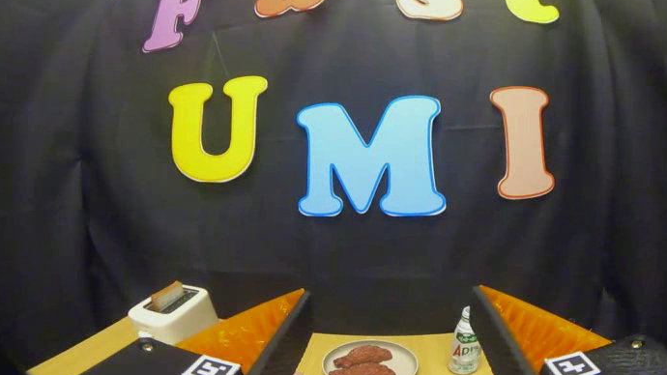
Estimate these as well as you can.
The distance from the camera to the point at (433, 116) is 64.7 centimetres.
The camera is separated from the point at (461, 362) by 45.6 centimetres.
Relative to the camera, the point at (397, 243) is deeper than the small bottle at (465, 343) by 23.3 centimetres.
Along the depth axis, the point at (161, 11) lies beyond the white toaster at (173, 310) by 21.6 centimetres.
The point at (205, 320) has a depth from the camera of 64.5 centimetres.
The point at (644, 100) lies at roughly 44.2 centimetres from the camera.
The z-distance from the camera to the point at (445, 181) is 64.7 centimetres.
